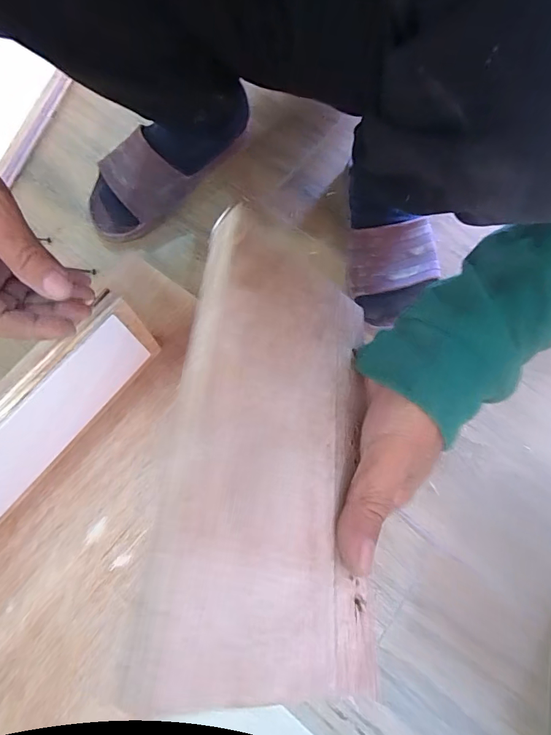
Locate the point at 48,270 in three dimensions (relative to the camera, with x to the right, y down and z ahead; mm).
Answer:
(-136, -58, 244)

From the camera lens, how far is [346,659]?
0.593ft

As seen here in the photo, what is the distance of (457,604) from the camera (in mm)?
387

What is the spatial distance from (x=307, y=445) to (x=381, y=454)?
0.126 feet

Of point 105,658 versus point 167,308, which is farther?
point 167,308

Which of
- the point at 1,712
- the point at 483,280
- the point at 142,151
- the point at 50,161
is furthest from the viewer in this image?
the point at 50,161

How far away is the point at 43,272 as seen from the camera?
0.797 ft

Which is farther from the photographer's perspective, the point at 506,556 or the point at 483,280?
the point at 506,556

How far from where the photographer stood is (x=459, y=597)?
15.32 inches

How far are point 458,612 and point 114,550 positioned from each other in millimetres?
330

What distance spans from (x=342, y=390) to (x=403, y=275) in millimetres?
262

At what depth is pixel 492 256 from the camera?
0.816 feet

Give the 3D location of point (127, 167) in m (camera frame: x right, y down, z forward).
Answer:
(-0.174, -0.237, 0.481)

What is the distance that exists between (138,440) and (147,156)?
12.98 inches

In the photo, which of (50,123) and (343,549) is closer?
(343,549)

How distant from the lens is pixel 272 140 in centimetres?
55.5

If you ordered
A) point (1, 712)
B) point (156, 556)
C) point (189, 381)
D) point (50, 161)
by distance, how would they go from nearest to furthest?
point (156, 556)
point (189, 381)
point (1, 712)
point (50, 161)

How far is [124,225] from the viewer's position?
500 millimetres

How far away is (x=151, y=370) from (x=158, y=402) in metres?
0.035

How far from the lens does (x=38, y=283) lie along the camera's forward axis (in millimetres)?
242

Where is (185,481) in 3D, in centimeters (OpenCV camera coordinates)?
(-3.5, 4.4, 15.7)

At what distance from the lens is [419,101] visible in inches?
6.71

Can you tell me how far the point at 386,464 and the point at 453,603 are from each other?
278 mm
